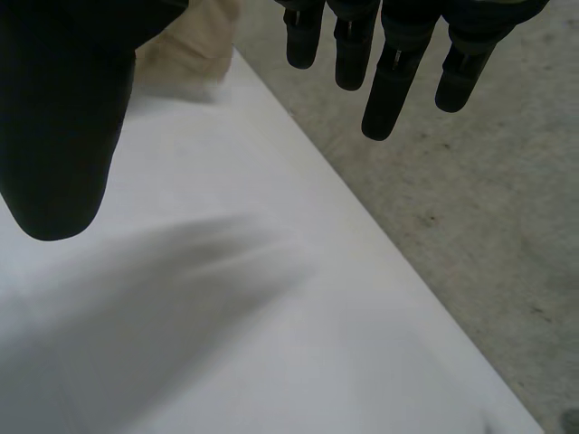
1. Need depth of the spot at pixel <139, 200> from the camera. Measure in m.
About 0.262m
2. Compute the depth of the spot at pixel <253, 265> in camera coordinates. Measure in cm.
About 30.2cm
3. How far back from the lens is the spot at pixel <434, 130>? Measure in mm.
About 566mm
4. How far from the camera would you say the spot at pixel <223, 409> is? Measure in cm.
About 19.9cm
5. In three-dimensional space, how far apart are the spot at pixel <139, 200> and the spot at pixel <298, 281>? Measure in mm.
About 155mm
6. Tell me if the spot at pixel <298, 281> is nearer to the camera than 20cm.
No
